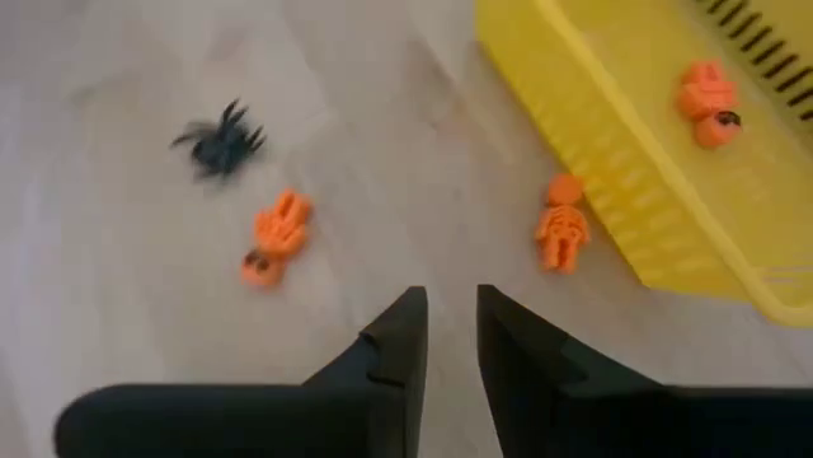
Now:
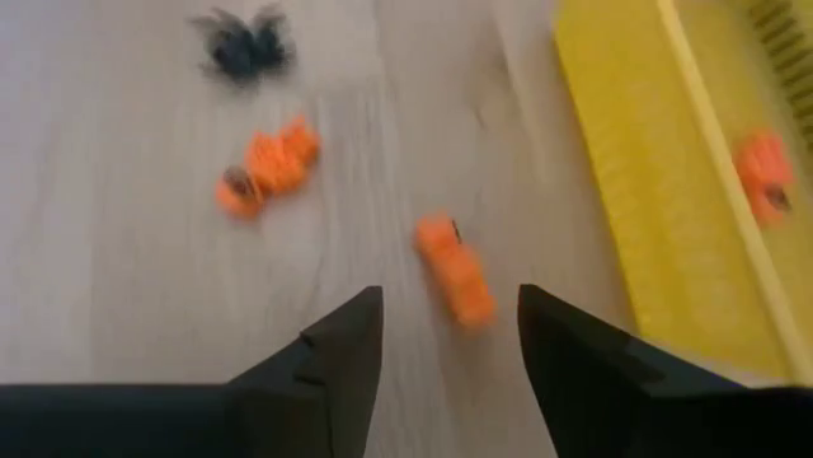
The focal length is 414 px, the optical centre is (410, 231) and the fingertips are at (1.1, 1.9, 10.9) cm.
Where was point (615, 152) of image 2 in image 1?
[558, 123]
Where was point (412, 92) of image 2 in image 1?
[367, 125]
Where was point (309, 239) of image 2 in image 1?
[328, 284]
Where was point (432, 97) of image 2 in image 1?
[386, 123]
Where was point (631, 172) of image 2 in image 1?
[577, 138]
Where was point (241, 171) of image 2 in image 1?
[257, 250]
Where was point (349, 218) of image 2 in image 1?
[355, 254]
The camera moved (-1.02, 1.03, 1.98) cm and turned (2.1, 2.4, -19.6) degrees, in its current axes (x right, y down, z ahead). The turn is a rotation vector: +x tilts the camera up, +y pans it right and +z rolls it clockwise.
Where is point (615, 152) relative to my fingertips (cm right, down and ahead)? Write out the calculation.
In image 1: (558, 123)
Lens distortion: small
With the camera's turn undone = (558, 123) rotated by (-2.1, -2.4, 19.6) degrees = (562, 192)
Shift in x = 562 - 615 = -53 px
Pixels from centre = 562 - 410 = 152 px
Depth = (focal length × move right - pixels from centre × move ahead) / shift = (414 × (-1.02) - 152 × 1.98) / (-53) = (-422.28 - 300.96) / (-53) = -723.24 / (-53) = 13.6 cm
Right of the camera = (x - centre x) × depth / focal length = (615 - 410) × 13.6 / 414 = 6.7 cm
Down from the camera = (y - centre y) × depth / focal length = (152 - 231) × 13.6 / 414 = -2.6 cm
Offset = (right, down, depth) - fingertips = (6.7, -2.6, 13.6) - (1.1, 1.9, 10.9) = (5.6, -4.5, 2.7) cm
Between the fingers? no
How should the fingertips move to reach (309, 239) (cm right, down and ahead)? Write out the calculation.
In image 1: (328, 284)
Lens distortion: small
With the camera's turn undone = (328, 284) rotated by (-2.1, -2.4, 19.6) degrees = (294, 266)
Shift in y = 266 - 239 = 27 px
Pixels from centre = 266 - 231 = 35 px
Depth = (focal length × move down - pixels from centre × move ahead) / shift = (414 × 1.03 - 35 × 1.98) / 27 = (426.42 - 69.3) / 27 = 357.12 / 27 = 13.2 cm
Right of the camera = (x - centre x) × depth / focal length = (309 - 410) × 13.2 / 414 = -3.2 cm
Down from the camera = (y - centre y) × depth / focal length = (239 - 231) × 13.2 / 414 = 0.3 cm
Offset = (right, down, depth) - fingertips = (-3.2, 0.3, 13.2) - (1.1, 1.9, 10.9) = (-4.3, -1.6, 2.3) cm
Between the fingers? no
